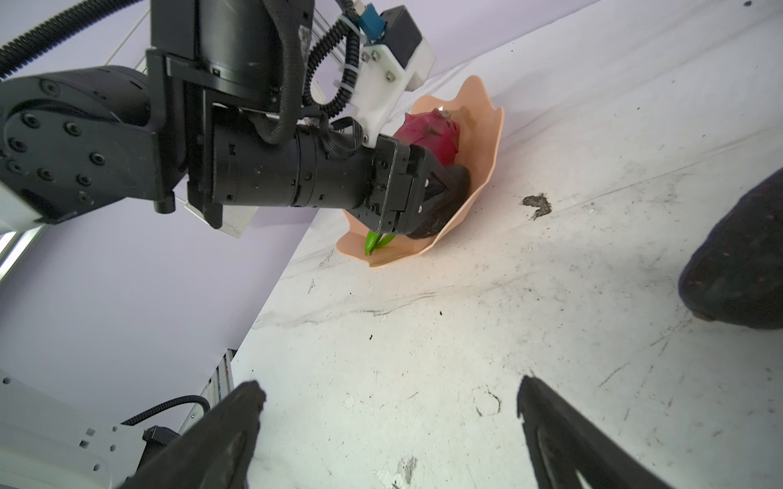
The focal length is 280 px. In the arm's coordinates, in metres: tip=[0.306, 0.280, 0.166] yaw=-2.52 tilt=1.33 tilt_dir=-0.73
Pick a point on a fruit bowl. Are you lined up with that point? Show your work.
Fruit bowl: pixel (471, 107)
Spot straight below the gripper: (546, 459)
Gap right in the picture ~ 0.056 m (as if seen from straight overhead; perspective puts the point's pixel left of the landing spot)
Gap up in the picture ~ 0.314 m
Picture right, in the arm's axes = (cos(yaw), sin(yaw)) = (cos(-2.52), sin(-2.52)) = (-0.813, -0.582)
Picture up, in the arm's axes = (-sin(yaw), cos(yaw)) = (0.582, -0.813)
Move = gap right * picture right + gap up * picture up = 0.056 * (-0.813, -0.582) + 0.314 * (0.582, -0.813) = (0.137, -0.288) m
New position = tip + move = (0.306, 0.280) + (0.137, -0.288) = (0.443, -0.008) m
Length of the move = sqrt(0.137**2 + (-0.288)**2) = 0.319 m
Lined up (within 0.02 m)? 0.319 >= 0.02, so no
